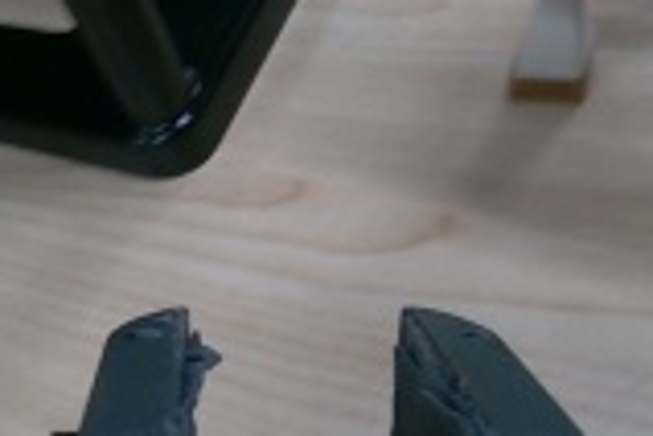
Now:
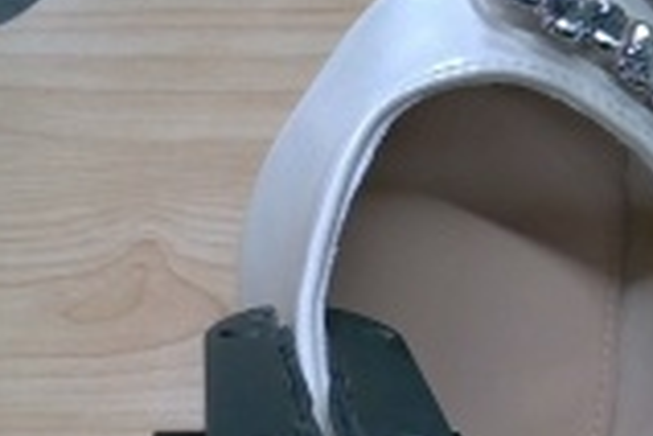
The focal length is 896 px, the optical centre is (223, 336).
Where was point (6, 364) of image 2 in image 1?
[506, 43]
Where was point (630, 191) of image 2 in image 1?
out of view
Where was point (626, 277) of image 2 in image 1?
out of view
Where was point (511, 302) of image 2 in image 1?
out of view
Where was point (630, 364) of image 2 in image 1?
out of view
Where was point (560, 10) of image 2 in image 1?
out of view
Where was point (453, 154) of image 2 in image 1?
out of view
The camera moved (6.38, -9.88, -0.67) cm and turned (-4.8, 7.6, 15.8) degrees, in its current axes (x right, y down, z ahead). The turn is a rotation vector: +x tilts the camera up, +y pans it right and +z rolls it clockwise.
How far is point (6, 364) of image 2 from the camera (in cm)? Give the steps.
Same point in image 1: (506, 43)
Lens distortion: small
Corrected for the turn = (506, 43) rotated by (4.8, -7.6, -15.8) degrees = (288, -84)
Parallax in y = -84 − 364 = -448 px
Pixels from centre = -84 − 336 = -420 px
Depth = (focal length × move down − pixels from centre × move ahead) ÷ parallax = (896 × (-9.88) − (-420) × (-0.67)) ÷ (-448) = (-8852.48 − 281.4) ÷ (-448) = -9133.88 ÷ (-448) = 20.4 cm
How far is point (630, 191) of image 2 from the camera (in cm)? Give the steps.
Same point in image 1: out of view, so can't triangulate
Depth by eye ≈ 16.1 cm
